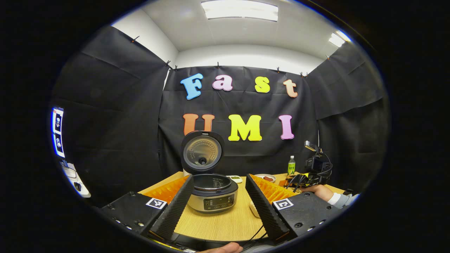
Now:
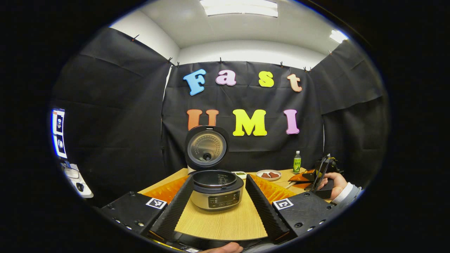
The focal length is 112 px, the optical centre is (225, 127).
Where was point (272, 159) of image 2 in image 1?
[267, 163]
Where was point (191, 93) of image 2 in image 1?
[188, 97]
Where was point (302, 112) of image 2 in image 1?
[297, 118]
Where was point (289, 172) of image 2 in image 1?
[284, 176]
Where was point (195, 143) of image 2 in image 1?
[191, 148]
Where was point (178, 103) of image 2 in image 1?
[175, 107]
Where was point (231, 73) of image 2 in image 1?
[228, 78]
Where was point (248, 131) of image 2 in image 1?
[243, 136]
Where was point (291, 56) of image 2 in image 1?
[288, 61]
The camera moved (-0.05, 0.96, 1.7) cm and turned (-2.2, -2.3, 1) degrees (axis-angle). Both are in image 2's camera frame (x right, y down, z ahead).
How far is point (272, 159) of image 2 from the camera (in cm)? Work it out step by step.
Same point in image 1: (267, 163)
Lens distortion: too large to triangulate
Depth ≈ 105.8 cm
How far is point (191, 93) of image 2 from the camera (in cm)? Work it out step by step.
Same point in image 1: (188, 97)
Lens distortion: too large to triangulate
Depth ≈ 114.1 cm
